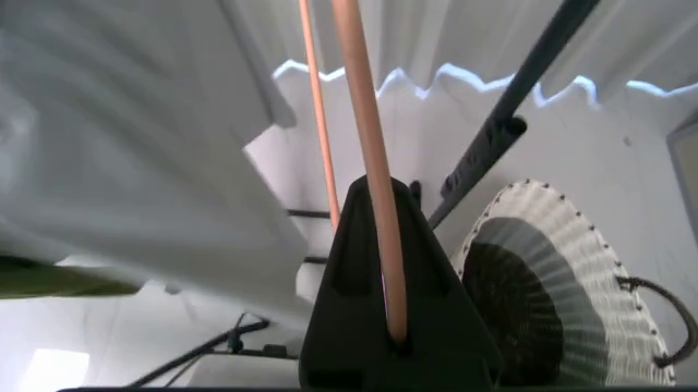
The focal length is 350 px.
Q1. Is point 541,253 or point 612,142 the nearer one?
A1. point 541,253

Q2. Work out how far point 612,142 is from point 541,253. (Unit: centimetres) Digits only.
A2. 67.9

Q3. What is the distance between the camera and point 518,222 in centimetres? Digits only.
A3. 80.3

Q4. Compare point 651,277 with point 507,227: which one is closer to the camera?
A4. point 507,227

Q5. How distant is point 651,277 from point 507,227 in centimetres? Digits only.
A5. 63.3

Q6. How far from the camera would you say point 275,61 is in centimetres? Digits only.
A6. 124.8

Q7. distance camera point 527,249
(Unit: centimetres) Digits only.
A7. 86.8

